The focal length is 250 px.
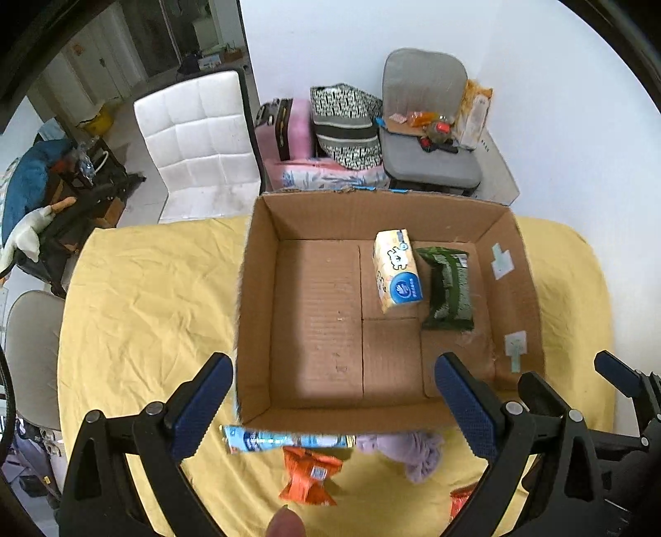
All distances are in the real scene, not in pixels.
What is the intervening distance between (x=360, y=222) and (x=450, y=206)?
11.9cm

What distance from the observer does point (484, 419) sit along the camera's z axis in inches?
2.43

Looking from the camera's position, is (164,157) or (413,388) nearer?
(413,388)

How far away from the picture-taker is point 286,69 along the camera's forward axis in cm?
79.3

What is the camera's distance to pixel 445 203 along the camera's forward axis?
0.935 feet

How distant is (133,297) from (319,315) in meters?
0.316

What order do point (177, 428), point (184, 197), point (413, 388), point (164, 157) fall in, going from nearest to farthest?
point (177, 428) → point (413, 388) → point (164, 157) → point (184, 197)

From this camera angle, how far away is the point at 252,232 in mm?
256

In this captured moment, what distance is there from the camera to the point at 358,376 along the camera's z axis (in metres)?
0.301

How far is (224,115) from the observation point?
1.811 ft

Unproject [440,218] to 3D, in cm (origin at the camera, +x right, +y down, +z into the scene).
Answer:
(14.5, -8.2, 31.3)

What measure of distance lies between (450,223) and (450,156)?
28.71 inches

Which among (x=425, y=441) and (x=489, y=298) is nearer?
(x=425, y=441)

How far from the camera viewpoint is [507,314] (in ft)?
0.931

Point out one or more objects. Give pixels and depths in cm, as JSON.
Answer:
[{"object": "cardboard box", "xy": [256, 289], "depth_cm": 27.1}, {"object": "yellow-covered worktop", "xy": [144, 289], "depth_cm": 33.6}, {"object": "orange packet", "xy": [310, 475], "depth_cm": 23.0}, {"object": "blue-white packet", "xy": [285, 441], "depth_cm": 26.2}, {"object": "green packet", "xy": [448, 287], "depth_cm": 29.0}, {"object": "tissue pack", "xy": [396, 270], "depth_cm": 28.6}]

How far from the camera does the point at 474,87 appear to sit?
2.174 feet

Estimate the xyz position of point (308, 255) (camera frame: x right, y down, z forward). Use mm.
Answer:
(-33, -34, 358)

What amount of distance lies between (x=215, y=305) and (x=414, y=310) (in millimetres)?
275
